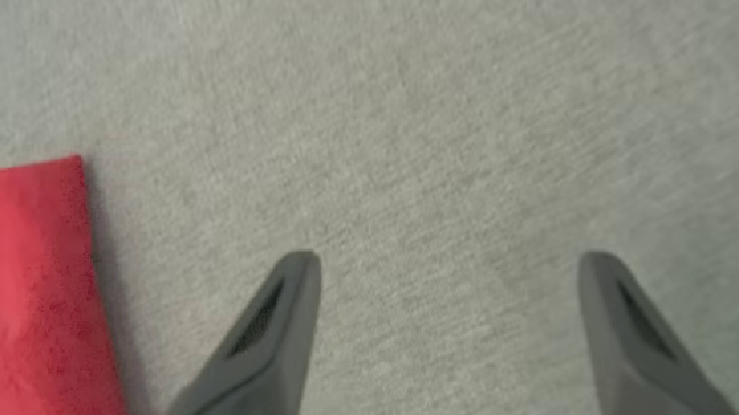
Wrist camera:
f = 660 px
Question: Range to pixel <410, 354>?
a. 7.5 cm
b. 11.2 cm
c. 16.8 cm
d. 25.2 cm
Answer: c

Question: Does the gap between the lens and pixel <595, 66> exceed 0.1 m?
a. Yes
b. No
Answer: a

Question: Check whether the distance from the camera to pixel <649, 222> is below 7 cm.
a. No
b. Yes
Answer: a

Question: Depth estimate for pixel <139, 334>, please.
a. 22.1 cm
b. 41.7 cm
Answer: a

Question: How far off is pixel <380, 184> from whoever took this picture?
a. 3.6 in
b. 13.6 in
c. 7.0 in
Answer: c

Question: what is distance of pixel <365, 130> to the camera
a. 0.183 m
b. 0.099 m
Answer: a

